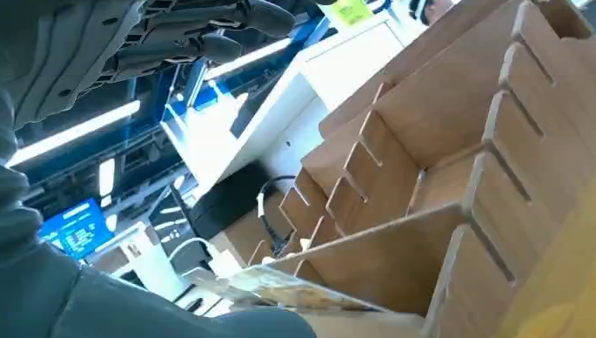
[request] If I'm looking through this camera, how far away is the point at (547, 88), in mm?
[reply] ~126 millimetres
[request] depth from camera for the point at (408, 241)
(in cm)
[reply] ~12.4 centimetres
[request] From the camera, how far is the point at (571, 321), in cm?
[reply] ~10.2 centimetres
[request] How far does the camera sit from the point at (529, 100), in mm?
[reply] ~120 millimetres
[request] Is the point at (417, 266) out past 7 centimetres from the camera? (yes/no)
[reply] yes
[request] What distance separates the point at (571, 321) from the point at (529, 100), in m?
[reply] ~0.066 metres
